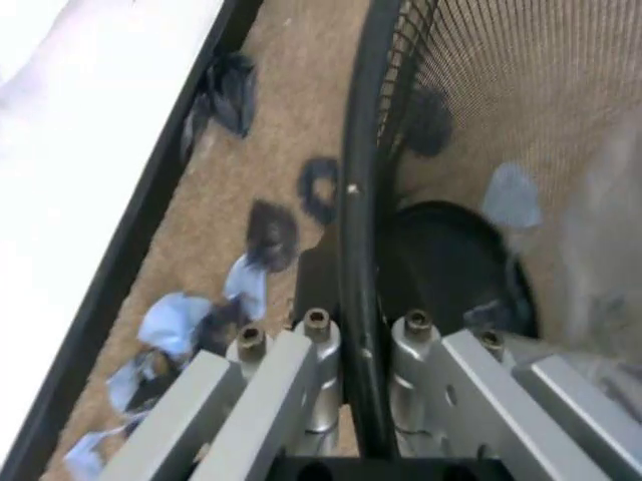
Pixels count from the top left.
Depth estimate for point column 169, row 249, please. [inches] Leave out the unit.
13.8
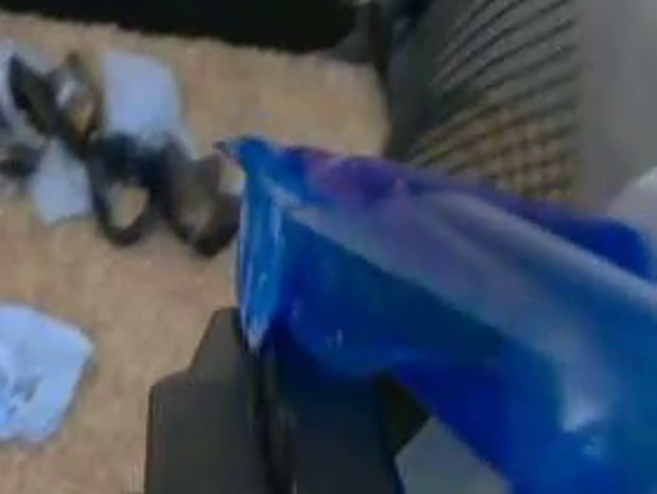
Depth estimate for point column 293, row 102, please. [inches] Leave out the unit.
19.7
